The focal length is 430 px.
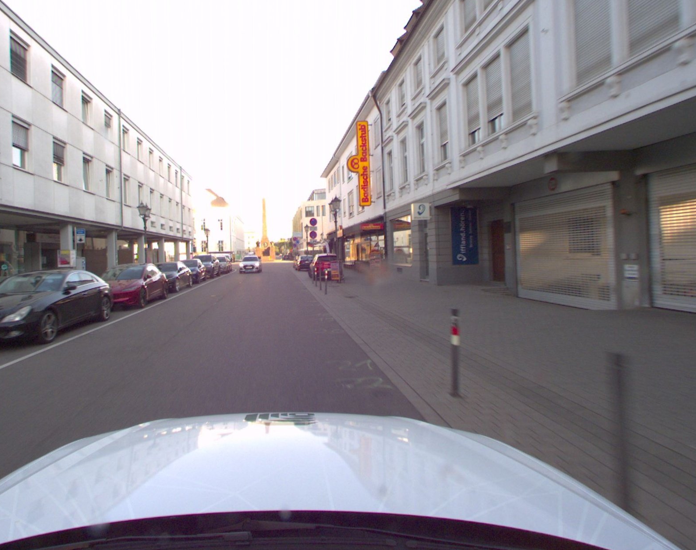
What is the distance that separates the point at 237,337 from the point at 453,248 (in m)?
12.6

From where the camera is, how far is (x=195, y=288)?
20.3 meters

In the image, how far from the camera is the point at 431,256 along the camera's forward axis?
64.1 ft

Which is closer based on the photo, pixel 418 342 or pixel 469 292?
pixel 418 342

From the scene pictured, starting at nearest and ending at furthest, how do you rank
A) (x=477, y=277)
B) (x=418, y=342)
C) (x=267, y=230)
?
1. (x=418, y=342)
2. (x=477, y=277)
3. (x=267, y=230)

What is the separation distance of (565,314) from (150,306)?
446 inches

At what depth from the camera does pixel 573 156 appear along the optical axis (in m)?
11.1

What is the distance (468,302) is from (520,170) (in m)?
4.05

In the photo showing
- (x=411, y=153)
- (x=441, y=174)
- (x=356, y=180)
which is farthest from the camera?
(x=356, y=180)

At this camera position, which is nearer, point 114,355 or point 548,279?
point 114,355

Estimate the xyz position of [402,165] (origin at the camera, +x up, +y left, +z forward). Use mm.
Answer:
(5789, -2660, 23292)

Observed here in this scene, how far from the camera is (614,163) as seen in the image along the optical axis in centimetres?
1129

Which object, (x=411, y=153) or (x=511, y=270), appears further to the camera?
(x=411, y=153)

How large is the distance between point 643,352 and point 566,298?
25.6 ft

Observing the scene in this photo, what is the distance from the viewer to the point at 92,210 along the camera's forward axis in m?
22.2

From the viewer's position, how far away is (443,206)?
62.1ft

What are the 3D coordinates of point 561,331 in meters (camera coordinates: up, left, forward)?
(-0.96, -3.66, 8.46)

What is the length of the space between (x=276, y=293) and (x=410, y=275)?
8117 millimetres

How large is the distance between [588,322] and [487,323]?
1759 millimetres

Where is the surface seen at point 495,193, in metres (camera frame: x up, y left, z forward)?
(2.96, -5.17, 16.63)

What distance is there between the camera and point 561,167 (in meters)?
11.1

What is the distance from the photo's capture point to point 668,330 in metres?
8.36

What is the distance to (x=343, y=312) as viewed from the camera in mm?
11644
